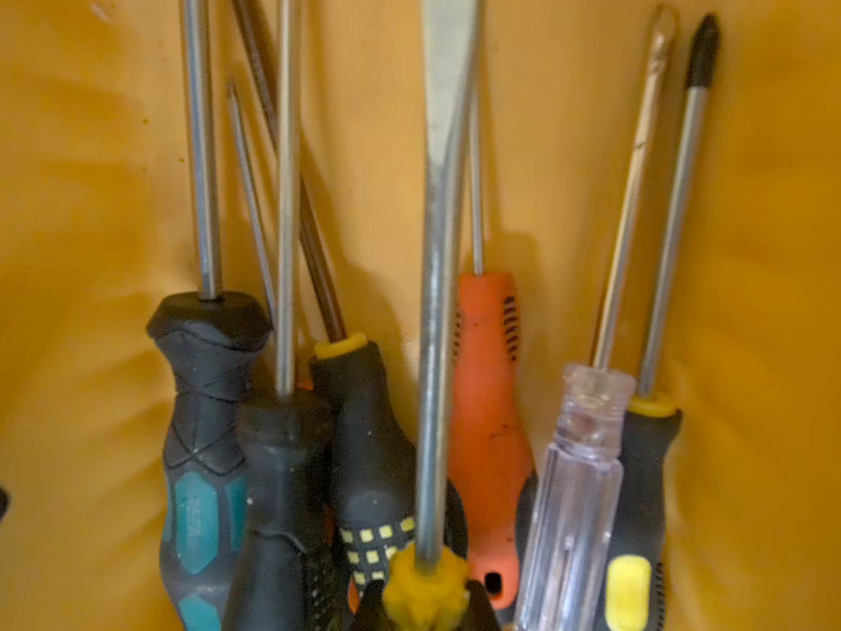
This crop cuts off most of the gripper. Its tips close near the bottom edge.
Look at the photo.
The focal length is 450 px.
**sideways and vertical correction to aim the gripper at the screwdriver @ (x=208, y=325)?
A: right 48 mm; down 44 mm
B: left 48 mm; up 44 mm
C: right 48 mm; up 44 mm
D: left 48 mm; down 44 mm**
B

**What distance along the pointing axis separates the jaws from the screwdriver @ (x=208, y=325)?
A: 74 mm
B: 35 mm**
B

